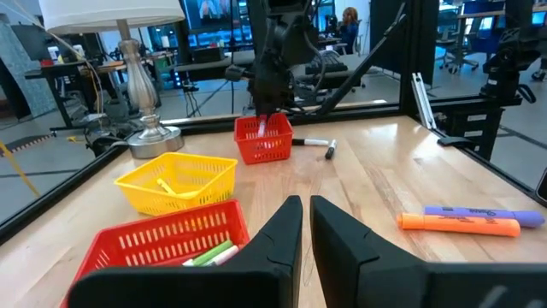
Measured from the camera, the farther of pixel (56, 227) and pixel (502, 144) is pixel (502, 144).
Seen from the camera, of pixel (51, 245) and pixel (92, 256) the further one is pixel (51, 245).
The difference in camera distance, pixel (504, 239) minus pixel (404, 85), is -39.6 centimetres.
